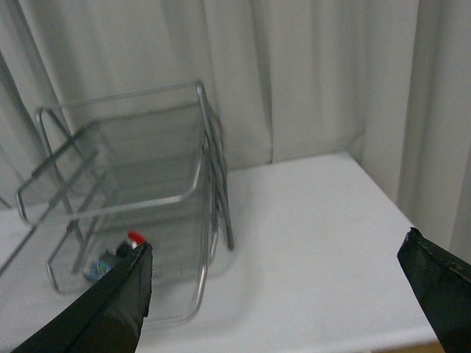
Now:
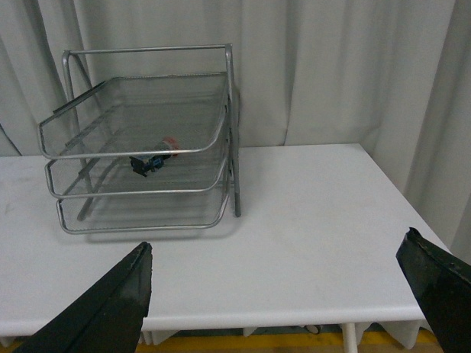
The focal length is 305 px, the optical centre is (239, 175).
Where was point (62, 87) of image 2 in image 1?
[41, 140]
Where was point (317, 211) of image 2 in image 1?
[310, 233]
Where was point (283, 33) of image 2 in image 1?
[254, 57]
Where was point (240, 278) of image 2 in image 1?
[239, 320]
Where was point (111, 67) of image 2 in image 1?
[88, 111]
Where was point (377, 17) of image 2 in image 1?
[345, 29]
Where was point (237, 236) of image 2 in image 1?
[233, 272]
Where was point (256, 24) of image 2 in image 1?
[226, 52]
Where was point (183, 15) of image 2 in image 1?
[152, 52]
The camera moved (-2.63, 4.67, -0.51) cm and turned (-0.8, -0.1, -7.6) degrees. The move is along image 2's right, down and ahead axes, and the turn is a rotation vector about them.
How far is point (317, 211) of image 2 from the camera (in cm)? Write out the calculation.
Match in image 1: (310, 233)
Lens distortion: small
Corrected for the turn = (310, 233) rotated by (0.8, 0.1, 7.6) degrees = (302, 238)
Shift in y = 238 - 211 = 27 px
Pixels from centre = 238 - 175 = 63 px
Depth = (focal length · move down - pixels from centre · move ahead) / shift = (305 · 4.67 - 63 · (-0.51)) / 27 = (1424.35 - (-32.13)) / 27 = 1456.48 / 27 = 53.9 cm
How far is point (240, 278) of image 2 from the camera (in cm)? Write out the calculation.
Match in image 1: (239, 320)
Lens distortion: small
Corrected for the turn = (239, 320) rotated by (0.8, 0.1, 7.6) degrees = (221, 314)
Shift in y = 314 - 278 = 36 px
Pixels from centre = 314 - 175 = 139 px
Depth = (focal length · move down - pixels from centre · move ahead) / shift = (305 · 4.67 - 139 · (-0.51)) / 36 = (1424.35 - (-70.89)) / 36 = 1495.24 / 36 = 41.5 cm
